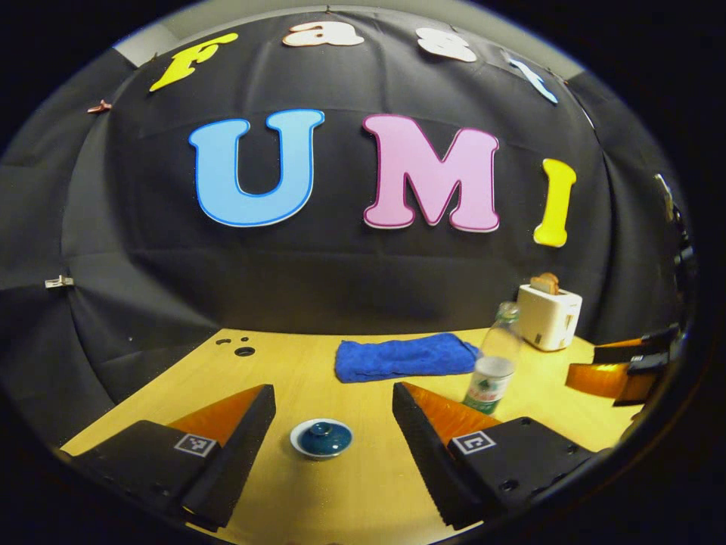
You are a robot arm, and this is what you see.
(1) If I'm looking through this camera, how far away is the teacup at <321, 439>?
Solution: It's roughly 22.4 cm from the lens.
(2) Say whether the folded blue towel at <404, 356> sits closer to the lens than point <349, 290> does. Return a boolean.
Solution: True
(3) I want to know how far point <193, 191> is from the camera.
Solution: The camera is 45.9 cm from point <193, 191>.
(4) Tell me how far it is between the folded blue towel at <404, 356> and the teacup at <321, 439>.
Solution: About 32.6 cm apart.
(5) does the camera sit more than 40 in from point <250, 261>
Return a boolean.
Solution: False
